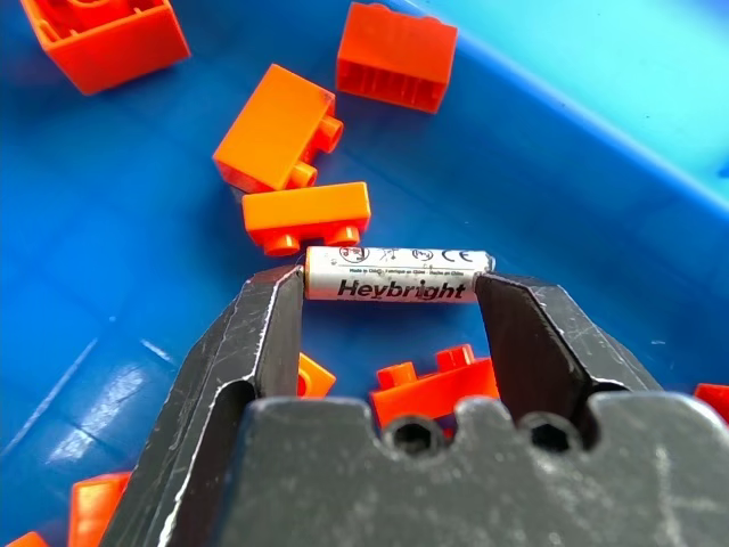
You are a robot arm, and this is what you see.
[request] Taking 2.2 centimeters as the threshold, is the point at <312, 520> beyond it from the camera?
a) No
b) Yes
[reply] b)
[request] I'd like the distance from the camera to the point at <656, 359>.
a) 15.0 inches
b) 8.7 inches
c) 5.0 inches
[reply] c)
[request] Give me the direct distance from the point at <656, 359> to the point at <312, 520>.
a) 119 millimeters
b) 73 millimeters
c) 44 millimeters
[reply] a)
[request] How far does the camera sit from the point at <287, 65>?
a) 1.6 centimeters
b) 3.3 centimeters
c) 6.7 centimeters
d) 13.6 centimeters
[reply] d)
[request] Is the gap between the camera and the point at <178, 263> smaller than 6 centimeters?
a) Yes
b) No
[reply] b)
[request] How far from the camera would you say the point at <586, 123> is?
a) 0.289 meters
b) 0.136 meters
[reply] b)
